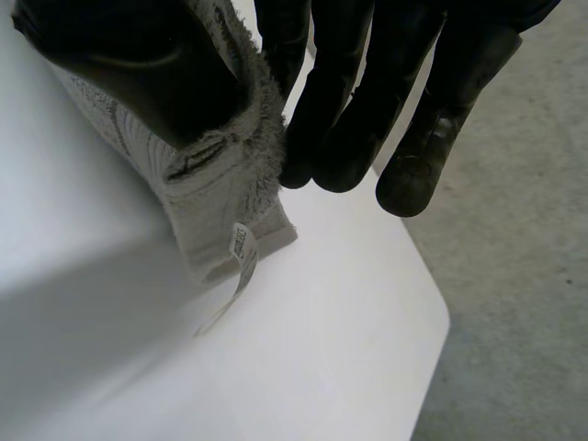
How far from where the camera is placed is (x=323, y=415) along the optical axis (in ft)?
1.197

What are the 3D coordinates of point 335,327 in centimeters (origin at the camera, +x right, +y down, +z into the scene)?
(5.3, 13.0, 42.8)

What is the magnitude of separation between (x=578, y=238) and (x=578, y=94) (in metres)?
0.226

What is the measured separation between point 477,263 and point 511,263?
5.5 centimetres

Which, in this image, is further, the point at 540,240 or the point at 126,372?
the point at 540,240

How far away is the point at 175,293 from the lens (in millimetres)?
298

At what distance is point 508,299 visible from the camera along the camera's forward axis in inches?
26.13

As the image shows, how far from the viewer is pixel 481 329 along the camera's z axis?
0.706 meters

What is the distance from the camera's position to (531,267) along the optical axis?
63.0 centimetres

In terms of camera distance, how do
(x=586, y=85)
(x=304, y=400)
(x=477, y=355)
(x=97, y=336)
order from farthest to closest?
(x=477, y=355), (x=586, y=85), (x=304, y=400), (x=97, y=336)

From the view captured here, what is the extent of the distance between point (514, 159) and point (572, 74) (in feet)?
0.462

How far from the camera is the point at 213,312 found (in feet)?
1.045

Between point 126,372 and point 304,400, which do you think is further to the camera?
point 304,400

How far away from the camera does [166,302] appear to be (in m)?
0.290

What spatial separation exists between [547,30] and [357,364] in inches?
21.86

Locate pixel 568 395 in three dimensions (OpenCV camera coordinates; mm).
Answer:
(504, 324, 653)

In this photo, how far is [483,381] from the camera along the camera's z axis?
73.2cm

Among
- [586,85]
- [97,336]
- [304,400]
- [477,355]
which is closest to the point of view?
[97,336]

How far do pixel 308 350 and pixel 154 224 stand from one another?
0.667ft

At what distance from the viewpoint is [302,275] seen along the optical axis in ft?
1.371

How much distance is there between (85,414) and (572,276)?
0.708m

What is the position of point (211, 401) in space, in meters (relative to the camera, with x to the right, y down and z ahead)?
(-0.063, 0.147, 0.286)

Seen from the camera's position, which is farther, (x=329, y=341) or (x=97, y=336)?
(x=329, y=341)
